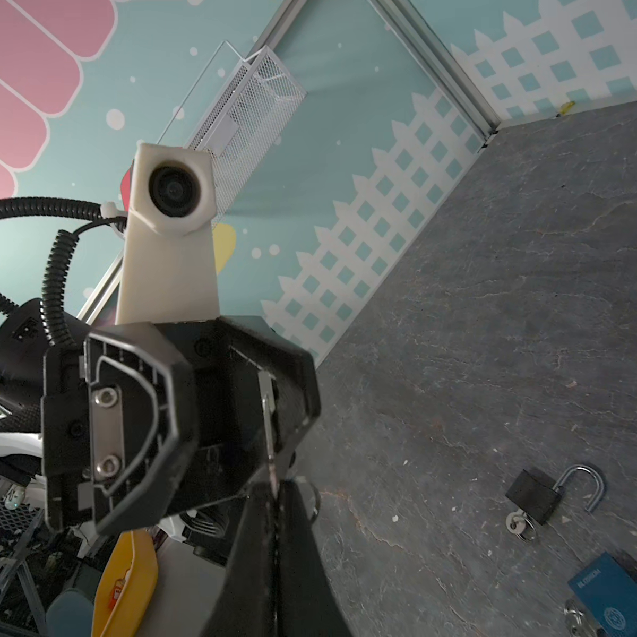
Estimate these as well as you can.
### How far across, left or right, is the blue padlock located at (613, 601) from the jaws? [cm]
22.0 cm right

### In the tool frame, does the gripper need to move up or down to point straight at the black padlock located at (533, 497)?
Down

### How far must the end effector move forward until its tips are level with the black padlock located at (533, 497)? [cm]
13.6 cm

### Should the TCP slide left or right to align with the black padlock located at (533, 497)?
Right

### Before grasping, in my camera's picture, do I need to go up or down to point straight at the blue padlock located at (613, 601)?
Down

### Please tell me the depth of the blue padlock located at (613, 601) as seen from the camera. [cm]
23.1 cm

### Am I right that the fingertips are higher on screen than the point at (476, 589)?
Yes

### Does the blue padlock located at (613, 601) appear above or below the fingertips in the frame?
Below

